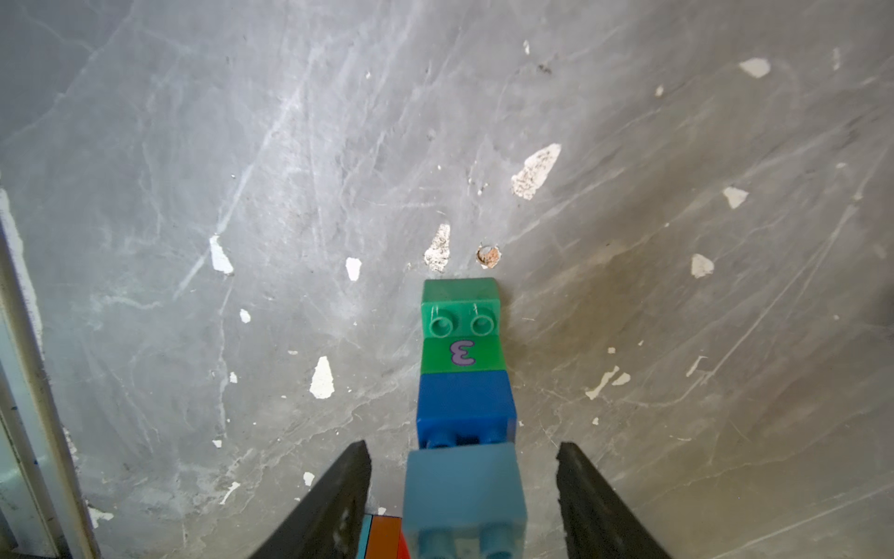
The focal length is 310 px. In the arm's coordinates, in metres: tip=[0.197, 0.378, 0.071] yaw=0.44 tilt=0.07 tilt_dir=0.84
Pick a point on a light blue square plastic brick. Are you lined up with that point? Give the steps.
Light blue square plastic brick: at (462, 488)
Going straight down, the gripper lands at: (459, 460)
Gap right in the image ≈ 0.000 m
Gap up in the image ≈ 0.001 m
Image right, in the arm's axes = (cos(yaw), sin(yaw)) = (cos(0.44), sin(0.44)) = (0.905, 0.426)
Image up, in the arm's axes = (-sin(yaw), cos(yaw)) = (-0.426, 0.905)
Move = gap right × image right + gap up × image up = 0.000 × (0.905, 0.426) + 0.001 × (-0.426, 0.905) = (0.000, 0.001) m
New position = tip + move = (0.197, 0.378) + (0.000, 0.001) = (0.197, 0.379) m
Length of the move = √(0.000² + 0.001²) = 0.001 m
Lined up (within 0.02 m)? 0.001 < 0.02, so yes
